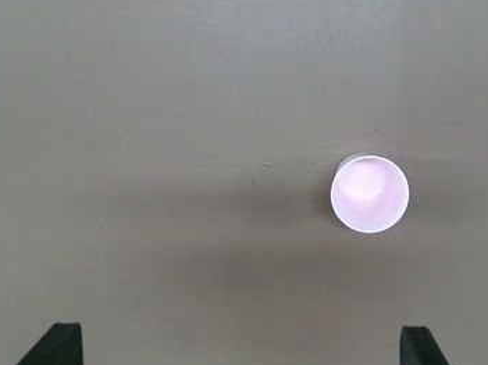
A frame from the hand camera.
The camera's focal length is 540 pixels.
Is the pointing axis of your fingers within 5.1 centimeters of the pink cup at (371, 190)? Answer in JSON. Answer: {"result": false}
